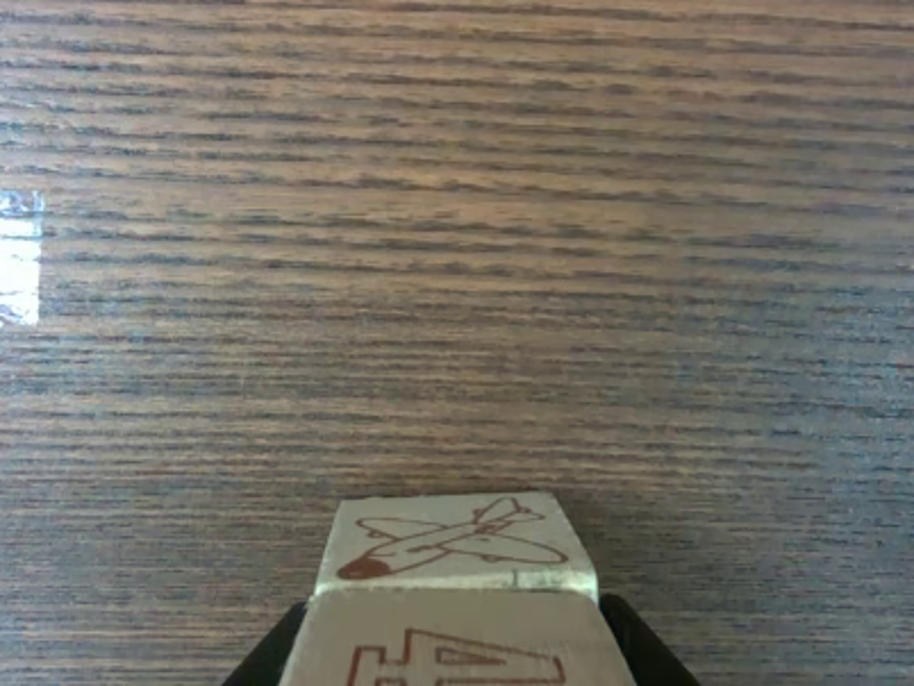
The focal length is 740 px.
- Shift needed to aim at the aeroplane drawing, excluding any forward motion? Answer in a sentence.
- Slide 0.4 cm left and 1.3 cm up.
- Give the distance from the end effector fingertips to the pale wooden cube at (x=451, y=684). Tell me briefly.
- Around 2.6 cm, I'd say.
